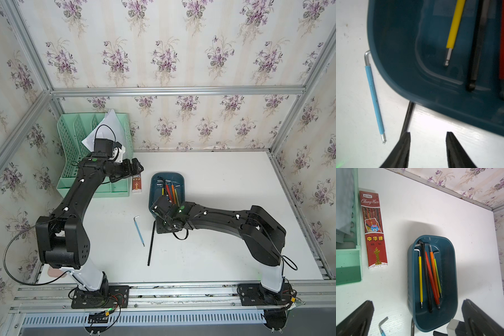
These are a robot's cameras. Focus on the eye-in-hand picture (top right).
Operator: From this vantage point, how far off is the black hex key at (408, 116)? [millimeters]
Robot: Approximately 146 millimeters
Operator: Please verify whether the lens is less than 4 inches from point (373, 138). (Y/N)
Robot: N
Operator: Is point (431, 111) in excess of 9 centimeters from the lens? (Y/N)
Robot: Y
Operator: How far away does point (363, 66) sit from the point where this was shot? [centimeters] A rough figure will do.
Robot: Approximately 17 centimeters
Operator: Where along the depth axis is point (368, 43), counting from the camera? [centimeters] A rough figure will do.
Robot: Approximately 7 centimeters
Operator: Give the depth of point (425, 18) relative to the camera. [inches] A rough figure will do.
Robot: Approximately 5 inches
